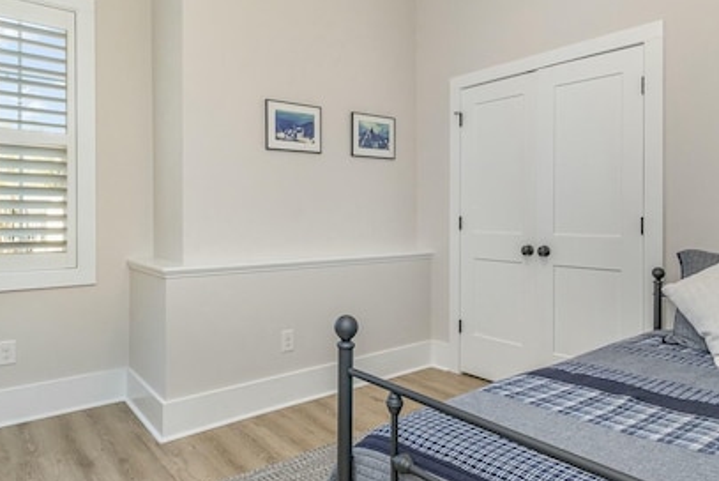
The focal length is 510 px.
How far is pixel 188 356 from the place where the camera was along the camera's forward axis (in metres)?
2.72

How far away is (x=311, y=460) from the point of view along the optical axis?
240 cm

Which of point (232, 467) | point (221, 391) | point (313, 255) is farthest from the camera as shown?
point (313, 255)

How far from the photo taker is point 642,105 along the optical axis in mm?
2663

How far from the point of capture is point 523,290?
10.7 feet

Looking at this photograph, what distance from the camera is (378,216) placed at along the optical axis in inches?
146

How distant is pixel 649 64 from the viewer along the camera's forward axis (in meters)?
2.62

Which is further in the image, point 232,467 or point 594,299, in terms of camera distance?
point 594,299

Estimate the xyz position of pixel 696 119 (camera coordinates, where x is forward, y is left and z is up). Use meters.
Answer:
(2.47, -1.66, 0.60)

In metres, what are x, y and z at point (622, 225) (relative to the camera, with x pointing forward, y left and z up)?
(2.77, -1.43, 0.09)

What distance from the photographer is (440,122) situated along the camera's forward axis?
3.73m

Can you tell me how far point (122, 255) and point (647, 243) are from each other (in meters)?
3.00

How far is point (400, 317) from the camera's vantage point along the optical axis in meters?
3.69

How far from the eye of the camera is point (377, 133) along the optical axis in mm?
3655

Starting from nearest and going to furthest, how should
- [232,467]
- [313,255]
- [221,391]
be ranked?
[232,467]
[221,391]
[313,255]

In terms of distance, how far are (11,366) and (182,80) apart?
1.84 m

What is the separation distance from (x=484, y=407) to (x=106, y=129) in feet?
8.90

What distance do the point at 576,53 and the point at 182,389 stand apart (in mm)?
2890

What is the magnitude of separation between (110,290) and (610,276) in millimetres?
2928

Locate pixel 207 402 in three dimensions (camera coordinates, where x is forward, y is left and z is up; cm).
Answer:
(278, 82, -87)

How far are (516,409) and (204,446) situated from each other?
1.77 meters

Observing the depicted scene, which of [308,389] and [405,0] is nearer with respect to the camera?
[308,389]

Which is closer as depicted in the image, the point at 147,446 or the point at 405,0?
the point at 147,446
